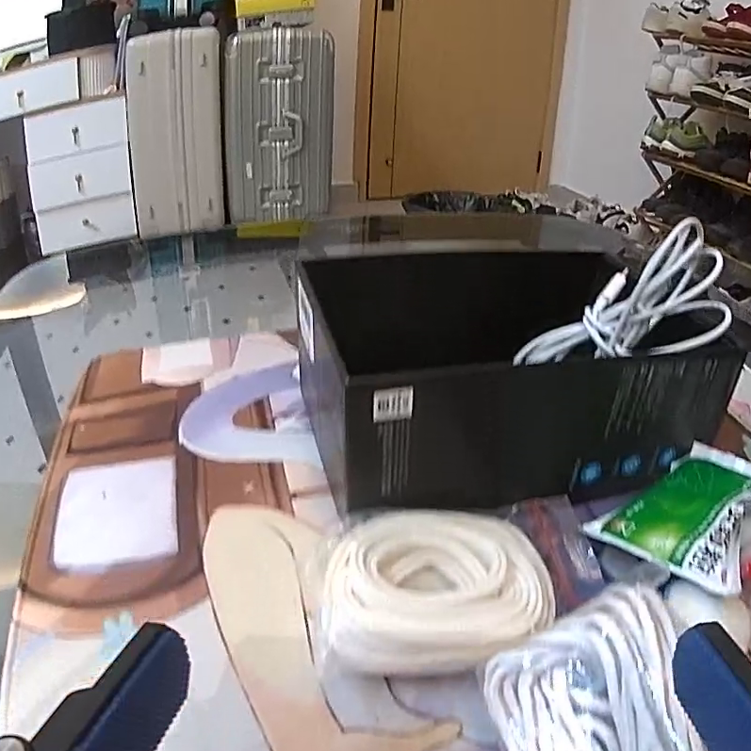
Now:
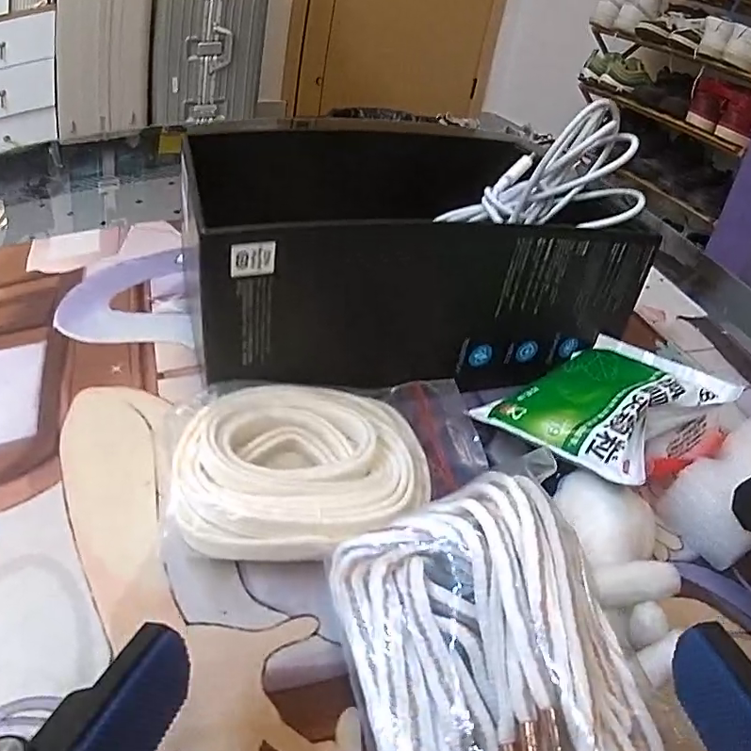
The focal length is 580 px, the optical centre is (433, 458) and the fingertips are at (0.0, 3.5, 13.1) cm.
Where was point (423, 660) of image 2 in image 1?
out of view
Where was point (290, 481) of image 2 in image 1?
[434, 604]
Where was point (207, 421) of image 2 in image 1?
[354, 548]
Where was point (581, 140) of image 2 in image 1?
[672, 262]
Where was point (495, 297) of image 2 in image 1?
[604, 421]
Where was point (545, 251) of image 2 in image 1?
[647, 377]
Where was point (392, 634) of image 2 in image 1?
[541, 733]
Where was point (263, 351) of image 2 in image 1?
[400, 483]
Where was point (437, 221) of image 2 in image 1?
[552, 358]
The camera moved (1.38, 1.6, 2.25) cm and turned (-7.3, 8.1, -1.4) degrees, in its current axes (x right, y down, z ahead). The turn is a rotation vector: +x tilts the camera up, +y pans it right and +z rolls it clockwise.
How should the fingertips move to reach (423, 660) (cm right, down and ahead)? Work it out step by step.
In image 1: out of view, so can't triangulate
Depth ≈ 11.8 cm
Right of the camera ≈ -0.2 cm
Down from the camera ≈ 4.3 cm
Offset = (right, down, depth) - fingertips = (-0.2, 4.3, 11.8) - (0.0, 3.5, 13.1) = (-0.2, 0.8, -1.3) cm
Between the fingers? yes
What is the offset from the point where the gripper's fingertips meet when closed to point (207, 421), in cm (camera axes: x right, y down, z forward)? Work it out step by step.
In image 1: (354, 548)
Lens distortion: too large to triangulate
Depth ≈ 15.9 cm
Right of the camera ≈ -6.5 cm
Down from the camera ≈ -1.1 cm
Offset = (right, down, depth) - fingertips = (-6.5, -1.1, 15.9) - (0.0, 3.5, 13.1) = (-6.5, -4.6, 2.8) cm
Between the fingers? no
